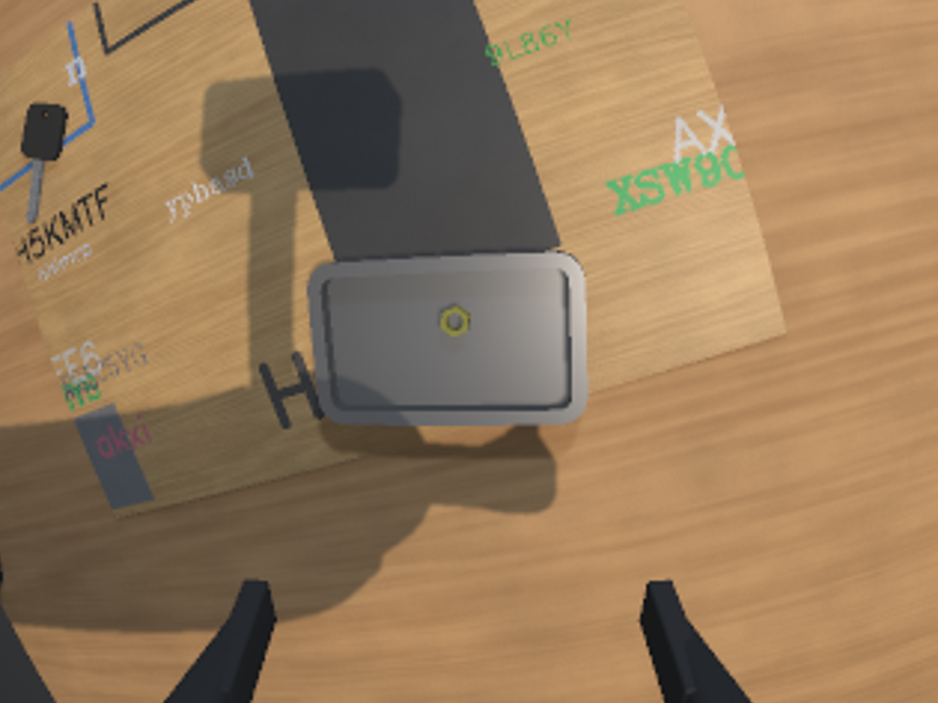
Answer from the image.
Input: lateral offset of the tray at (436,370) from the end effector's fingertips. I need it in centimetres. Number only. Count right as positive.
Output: -0.8
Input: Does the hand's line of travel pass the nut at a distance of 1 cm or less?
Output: no
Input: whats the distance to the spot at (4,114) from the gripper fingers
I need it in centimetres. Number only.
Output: 30.9
